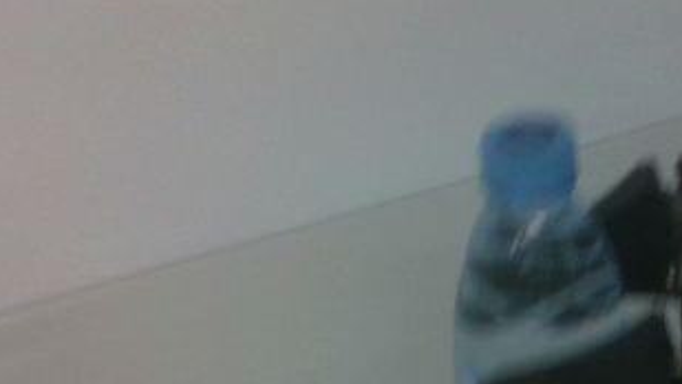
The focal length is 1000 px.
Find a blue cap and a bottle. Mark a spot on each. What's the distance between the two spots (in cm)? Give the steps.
Blue cap: at (526, 142), depth ≈ 33.4 cm
Bottle: at (541, 283), depth ≈ 33.2 cm
Offset across the image ≈ 4.8 cm
Depth offset = 33.4 − 33.2 = 0.2 cm
Straight-line distance = √(offset across the image² + depth offset²) = √(4.8² + 0.2²) = 4.8 cm
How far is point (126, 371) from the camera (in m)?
0.579
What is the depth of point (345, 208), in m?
0.686
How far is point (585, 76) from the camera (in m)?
0.716
